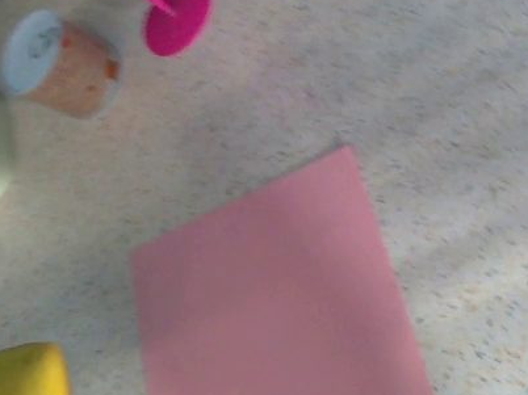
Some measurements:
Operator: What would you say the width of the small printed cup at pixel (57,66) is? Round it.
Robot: About 10 cm, judging by the image.
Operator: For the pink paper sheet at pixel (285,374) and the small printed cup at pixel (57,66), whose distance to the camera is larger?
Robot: My answer is the small printed cup.
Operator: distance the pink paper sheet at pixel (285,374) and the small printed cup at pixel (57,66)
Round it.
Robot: Approximately 29 cm.
